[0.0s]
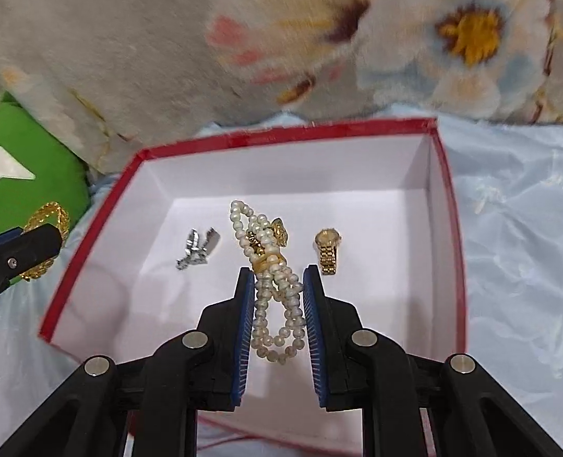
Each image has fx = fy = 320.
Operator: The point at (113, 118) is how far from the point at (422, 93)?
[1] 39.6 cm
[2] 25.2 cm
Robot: 1
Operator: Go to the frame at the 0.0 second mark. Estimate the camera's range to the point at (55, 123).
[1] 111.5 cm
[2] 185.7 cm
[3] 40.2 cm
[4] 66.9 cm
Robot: 3
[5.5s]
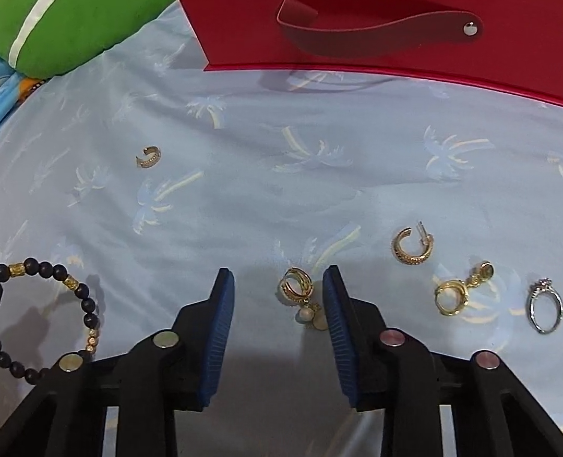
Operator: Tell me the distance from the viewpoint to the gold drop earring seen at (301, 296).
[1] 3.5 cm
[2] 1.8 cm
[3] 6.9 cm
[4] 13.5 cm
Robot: 4
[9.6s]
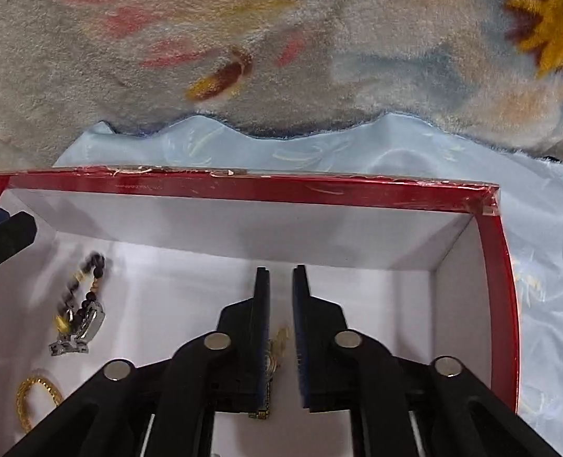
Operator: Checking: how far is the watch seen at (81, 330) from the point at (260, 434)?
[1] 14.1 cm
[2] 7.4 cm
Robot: 1
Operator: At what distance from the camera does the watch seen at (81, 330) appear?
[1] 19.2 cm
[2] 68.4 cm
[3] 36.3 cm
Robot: 1
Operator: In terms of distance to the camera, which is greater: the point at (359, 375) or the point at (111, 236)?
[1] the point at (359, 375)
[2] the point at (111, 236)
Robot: 2
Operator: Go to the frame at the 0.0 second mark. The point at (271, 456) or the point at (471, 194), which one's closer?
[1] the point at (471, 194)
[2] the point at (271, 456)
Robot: 2
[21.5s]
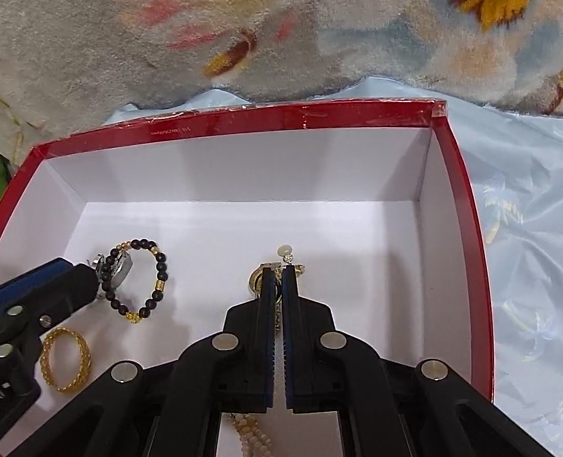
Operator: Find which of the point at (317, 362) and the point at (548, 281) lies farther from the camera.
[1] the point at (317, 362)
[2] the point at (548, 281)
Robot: 2
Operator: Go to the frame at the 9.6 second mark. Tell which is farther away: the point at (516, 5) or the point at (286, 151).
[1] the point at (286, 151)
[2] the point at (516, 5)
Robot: 1
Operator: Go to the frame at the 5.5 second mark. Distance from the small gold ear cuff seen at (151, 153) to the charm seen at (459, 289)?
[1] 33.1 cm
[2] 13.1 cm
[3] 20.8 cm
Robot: 3
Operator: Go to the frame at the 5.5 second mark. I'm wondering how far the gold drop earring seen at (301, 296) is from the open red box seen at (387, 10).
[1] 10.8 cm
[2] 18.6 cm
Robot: 2
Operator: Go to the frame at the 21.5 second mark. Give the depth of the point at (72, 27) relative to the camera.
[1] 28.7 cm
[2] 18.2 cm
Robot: 2
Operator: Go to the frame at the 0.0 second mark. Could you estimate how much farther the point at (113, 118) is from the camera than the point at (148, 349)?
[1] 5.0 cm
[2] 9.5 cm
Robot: 2
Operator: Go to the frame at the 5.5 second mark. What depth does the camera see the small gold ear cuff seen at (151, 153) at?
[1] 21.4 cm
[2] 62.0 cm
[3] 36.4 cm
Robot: 1
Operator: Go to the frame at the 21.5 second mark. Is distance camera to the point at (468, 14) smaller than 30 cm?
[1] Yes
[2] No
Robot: 1
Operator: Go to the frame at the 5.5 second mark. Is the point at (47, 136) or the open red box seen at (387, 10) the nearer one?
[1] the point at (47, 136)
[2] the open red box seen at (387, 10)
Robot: 2
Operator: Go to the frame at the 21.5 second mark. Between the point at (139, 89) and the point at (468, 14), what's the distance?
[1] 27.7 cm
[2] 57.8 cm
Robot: 1
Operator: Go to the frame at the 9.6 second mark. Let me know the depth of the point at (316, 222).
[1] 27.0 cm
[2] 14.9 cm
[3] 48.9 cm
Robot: 2
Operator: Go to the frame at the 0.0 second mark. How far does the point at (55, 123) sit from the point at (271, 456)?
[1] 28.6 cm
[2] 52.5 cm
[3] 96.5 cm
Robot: 2
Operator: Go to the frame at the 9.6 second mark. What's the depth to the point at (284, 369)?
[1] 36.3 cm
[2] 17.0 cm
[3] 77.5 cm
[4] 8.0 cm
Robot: 2
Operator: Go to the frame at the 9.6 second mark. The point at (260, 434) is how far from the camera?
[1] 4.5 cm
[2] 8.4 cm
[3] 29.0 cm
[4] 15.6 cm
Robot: 4
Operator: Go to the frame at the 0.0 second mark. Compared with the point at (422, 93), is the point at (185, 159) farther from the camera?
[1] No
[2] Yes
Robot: 2
